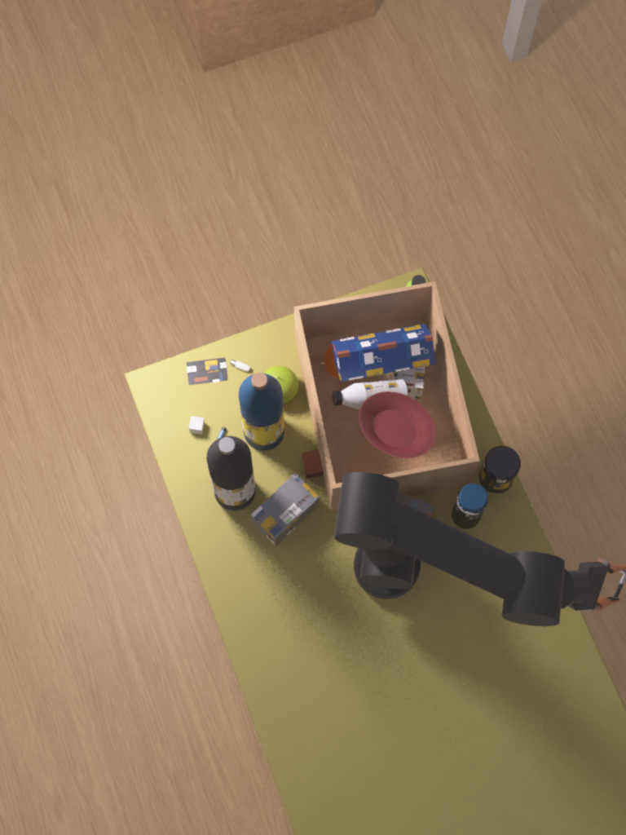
Is the card at pixel (207, 371) less than 1.4 m from the camera?
=> no
Compare the spot at (469, 51) with the box at pixel (383, 352): which one is closer to the camera?
=> the box at pixel (383, 352)
Length of the straight line joining the box at pixel (383, 352) and the card at pixel (207, 371), in metres? A rough figure will do.
=> 0.4 m
What's the camera's distance to the block at pixel (196, 425), in metres? A rough figure will do.
=> 2.9 m
Where along the depth axis is the bottle at pixel (366, 390), counting from the camera, in metres? A rough figure will do.
=> 2.8 m
nearer the camera? the spot at (239, 492) or the spot at (159, 797)
=> the spot at (239, 492)
